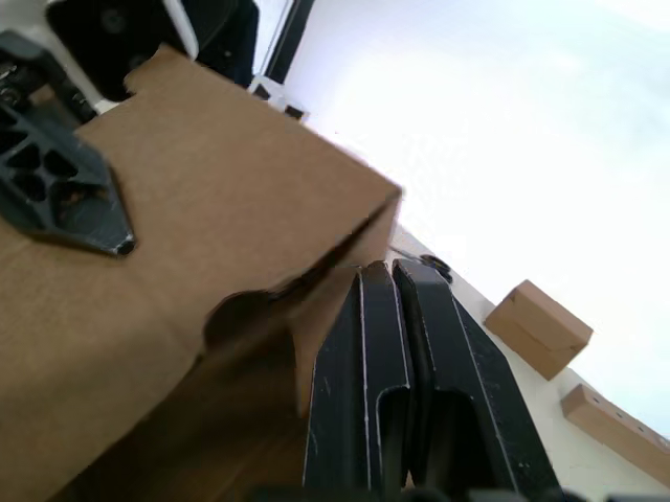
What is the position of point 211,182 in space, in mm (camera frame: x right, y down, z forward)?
(-32, -17, 106)

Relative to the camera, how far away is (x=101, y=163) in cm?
10.4

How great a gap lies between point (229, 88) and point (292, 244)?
0.063m

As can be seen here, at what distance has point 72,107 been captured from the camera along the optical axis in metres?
0.138

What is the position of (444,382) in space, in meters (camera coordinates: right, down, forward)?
(0.016, 0.020, 0.060)

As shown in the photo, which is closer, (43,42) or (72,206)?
(72,206)

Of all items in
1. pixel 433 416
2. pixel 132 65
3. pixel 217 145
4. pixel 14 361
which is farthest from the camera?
pixel 132 65

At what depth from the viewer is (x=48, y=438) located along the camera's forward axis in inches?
2.98

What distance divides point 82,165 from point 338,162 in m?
0.065

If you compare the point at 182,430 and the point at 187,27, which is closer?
the point at 182,430

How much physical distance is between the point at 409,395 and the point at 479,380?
0.036 feet

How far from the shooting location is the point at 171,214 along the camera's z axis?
0.101 meters

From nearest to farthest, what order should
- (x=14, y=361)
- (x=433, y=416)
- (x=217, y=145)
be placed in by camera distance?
(x=433, y=416) → (x=14, y=361) → (x=217, y=145)

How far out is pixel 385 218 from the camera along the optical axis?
107 mm

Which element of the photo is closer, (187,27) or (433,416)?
(433,416)

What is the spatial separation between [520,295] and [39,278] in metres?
0.490

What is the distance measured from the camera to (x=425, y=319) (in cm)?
7.0

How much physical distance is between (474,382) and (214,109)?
10.5cm

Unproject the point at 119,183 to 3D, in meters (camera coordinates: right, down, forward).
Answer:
(-0.057, -0.017, 0.108)

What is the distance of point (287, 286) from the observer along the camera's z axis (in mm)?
90

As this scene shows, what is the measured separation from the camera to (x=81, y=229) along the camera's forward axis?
9.6 centimetres

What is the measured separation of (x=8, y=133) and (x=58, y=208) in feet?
0.087

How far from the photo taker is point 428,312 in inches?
2.84
